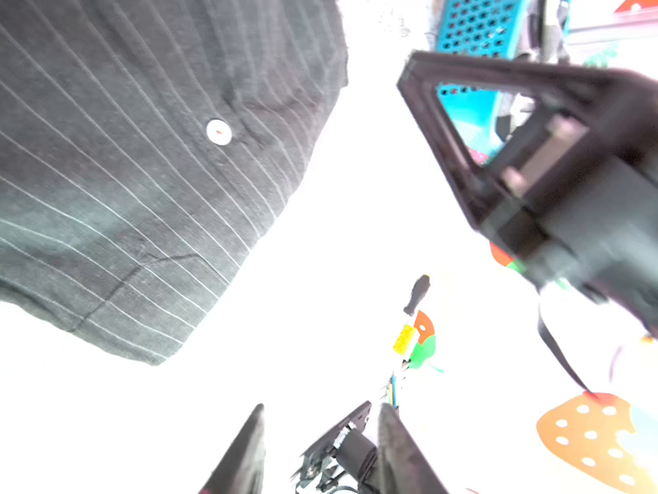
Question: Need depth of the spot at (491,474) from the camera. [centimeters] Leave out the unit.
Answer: 61.7

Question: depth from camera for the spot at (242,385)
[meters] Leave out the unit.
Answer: 0.280

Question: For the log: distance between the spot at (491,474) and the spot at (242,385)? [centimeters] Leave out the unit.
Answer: 67.2

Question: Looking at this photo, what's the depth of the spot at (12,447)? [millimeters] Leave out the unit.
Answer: 152

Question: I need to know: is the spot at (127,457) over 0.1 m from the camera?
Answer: Yes.

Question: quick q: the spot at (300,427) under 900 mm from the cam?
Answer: Yes.

